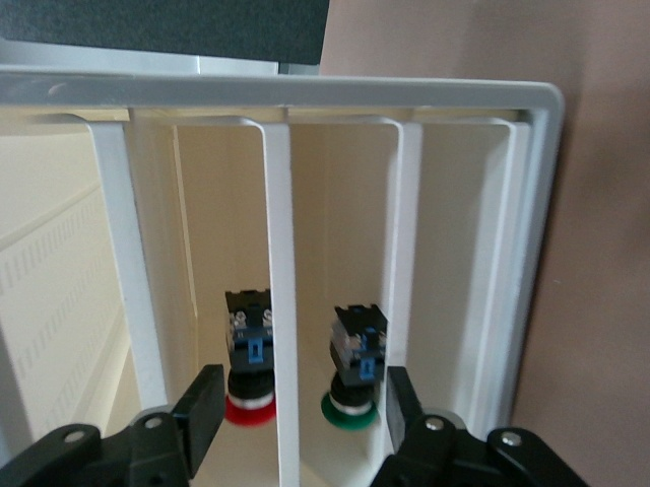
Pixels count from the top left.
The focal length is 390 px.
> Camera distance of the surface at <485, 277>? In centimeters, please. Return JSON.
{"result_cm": 24.7}
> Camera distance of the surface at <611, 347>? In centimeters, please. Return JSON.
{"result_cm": 19.7}
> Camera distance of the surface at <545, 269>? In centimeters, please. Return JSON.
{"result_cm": 23.3}
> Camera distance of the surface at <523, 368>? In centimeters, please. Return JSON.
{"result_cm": 25.4}
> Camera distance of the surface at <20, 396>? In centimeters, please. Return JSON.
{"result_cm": 18.7}
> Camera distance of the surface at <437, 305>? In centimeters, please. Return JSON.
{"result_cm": 29.8}
